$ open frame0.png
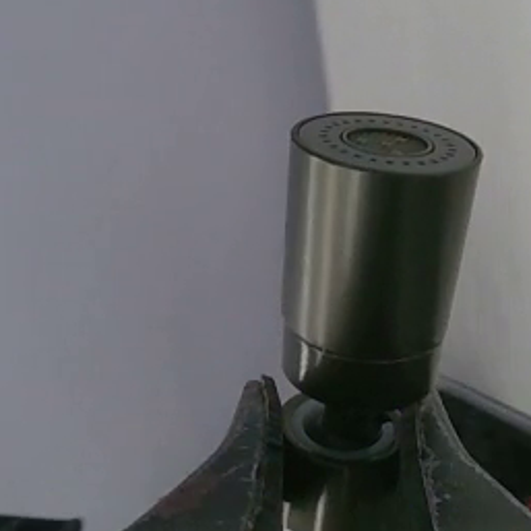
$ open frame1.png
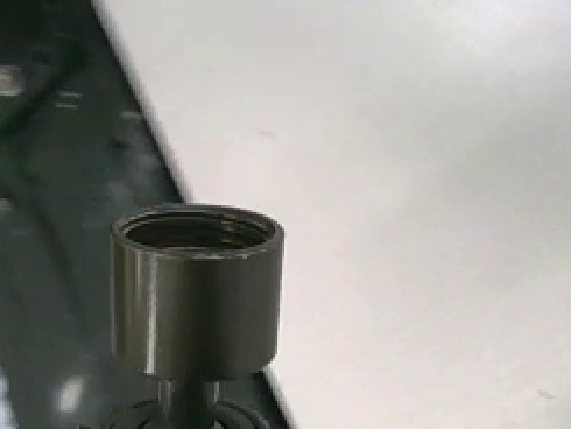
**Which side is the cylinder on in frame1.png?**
left

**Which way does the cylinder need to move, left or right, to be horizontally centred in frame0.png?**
left

